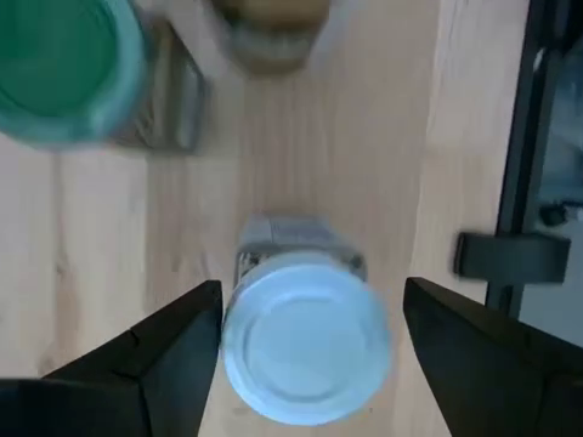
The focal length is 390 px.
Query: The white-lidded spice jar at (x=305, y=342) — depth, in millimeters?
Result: Approximately 101 mm.
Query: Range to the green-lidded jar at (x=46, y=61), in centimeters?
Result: It's roughly 8.8 cm from the lens.
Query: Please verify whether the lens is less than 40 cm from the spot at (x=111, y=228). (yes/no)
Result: yes
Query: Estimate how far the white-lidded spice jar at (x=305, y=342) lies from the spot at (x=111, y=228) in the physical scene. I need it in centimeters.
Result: Estimated: 14.6 cm.
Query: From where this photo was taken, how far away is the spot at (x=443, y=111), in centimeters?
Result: Estimated at 20.8 cm.
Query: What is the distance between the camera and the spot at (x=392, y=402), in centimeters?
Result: That's 23.4 cm.
